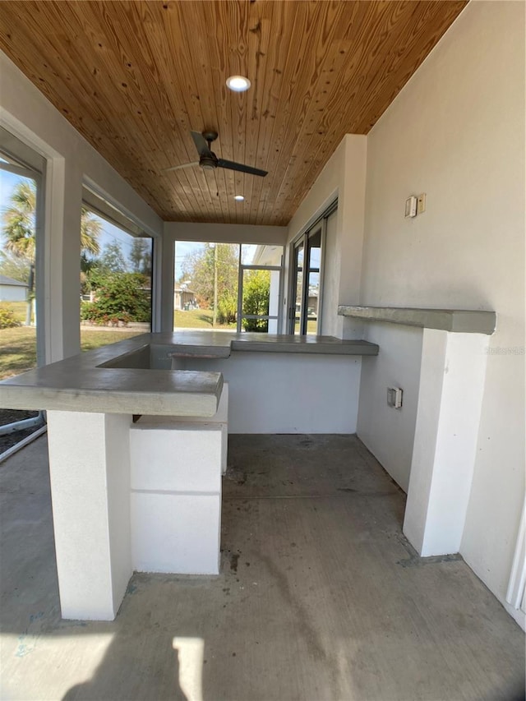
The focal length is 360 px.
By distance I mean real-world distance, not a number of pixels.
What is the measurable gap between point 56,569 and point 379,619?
55.7 inches

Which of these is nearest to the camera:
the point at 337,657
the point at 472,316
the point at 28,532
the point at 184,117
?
the point at 337,657

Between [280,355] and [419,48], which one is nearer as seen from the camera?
[419,48]

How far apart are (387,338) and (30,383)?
239cm

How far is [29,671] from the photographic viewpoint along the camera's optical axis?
1.16 m

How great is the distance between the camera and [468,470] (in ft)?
5.58

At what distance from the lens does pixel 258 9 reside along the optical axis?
6.26 ft

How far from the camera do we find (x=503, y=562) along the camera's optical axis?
57.9 inches

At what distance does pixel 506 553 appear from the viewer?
145 centimetres

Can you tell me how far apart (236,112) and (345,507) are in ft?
10.4

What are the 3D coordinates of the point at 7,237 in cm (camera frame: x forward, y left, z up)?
(264, 189, 83)

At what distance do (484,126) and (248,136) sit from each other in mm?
2360

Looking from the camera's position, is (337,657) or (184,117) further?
(184,117)

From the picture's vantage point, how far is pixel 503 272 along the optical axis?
5.06 ft

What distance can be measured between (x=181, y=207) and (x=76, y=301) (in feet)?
11.0

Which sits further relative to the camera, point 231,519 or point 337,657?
point 231,519

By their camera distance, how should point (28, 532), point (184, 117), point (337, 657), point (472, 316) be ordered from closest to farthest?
1. point (337, 657)
2. point (472, 316)
3. point (28, 532)
4. point (184, 117)

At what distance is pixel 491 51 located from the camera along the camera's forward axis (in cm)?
166

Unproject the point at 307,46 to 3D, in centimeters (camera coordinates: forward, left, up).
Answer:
(217, -27, 185)

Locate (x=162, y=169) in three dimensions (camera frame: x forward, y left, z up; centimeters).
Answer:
(425, 120, 216)

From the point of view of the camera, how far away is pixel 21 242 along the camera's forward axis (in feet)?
9.19

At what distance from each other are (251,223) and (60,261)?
4.66 m

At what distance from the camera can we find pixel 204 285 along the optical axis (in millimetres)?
7684
